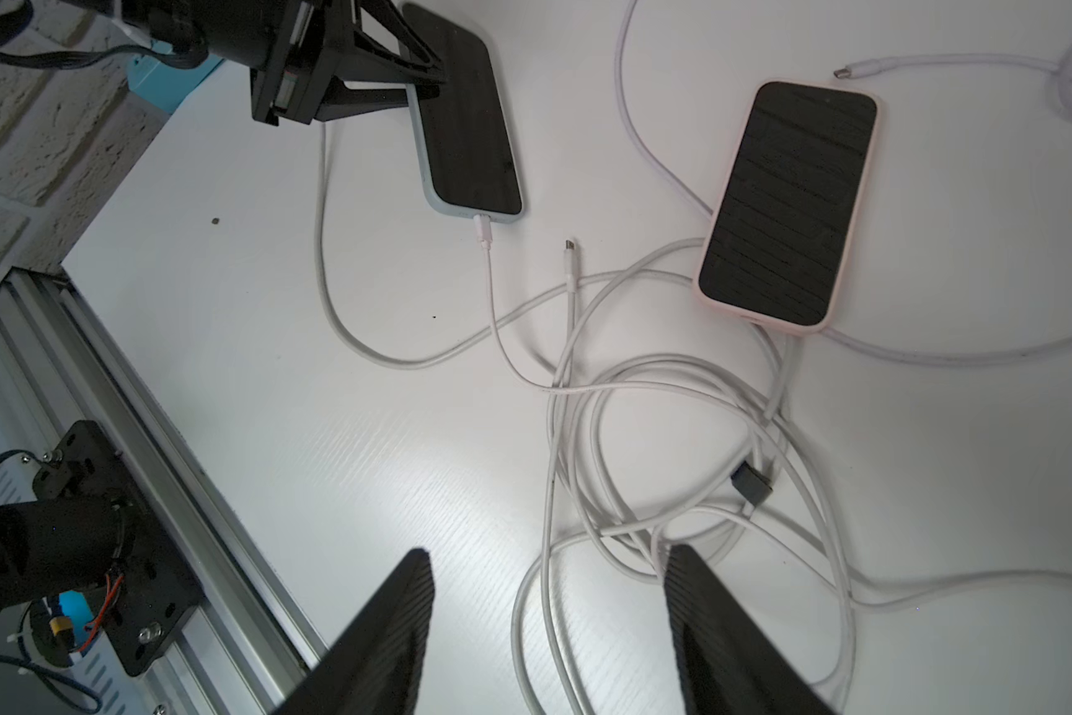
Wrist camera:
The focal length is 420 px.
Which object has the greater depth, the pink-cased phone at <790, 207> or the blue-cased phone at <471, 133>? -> the blue-cased phone
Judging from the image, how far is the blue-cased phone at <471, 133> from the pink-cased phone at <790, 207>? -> 8.7 in
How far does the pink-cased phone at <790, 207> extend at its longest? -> 6.1 in
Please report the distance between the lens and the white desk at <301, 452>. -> 12.5 in
